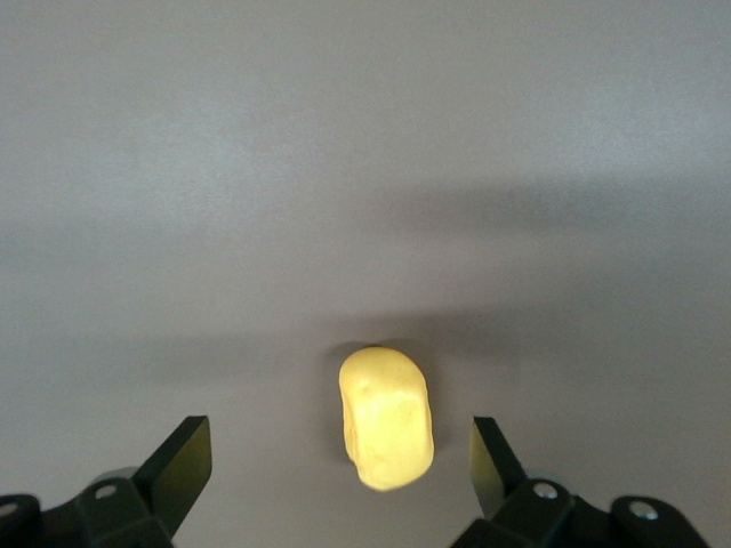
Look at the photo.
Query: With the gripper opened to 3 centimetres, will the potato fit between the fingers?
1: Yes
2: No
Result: 2
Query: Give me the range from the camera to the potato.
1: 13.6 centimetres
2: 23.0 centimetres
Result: 2
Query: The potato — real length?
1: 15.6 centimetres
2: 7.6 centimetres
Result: 2
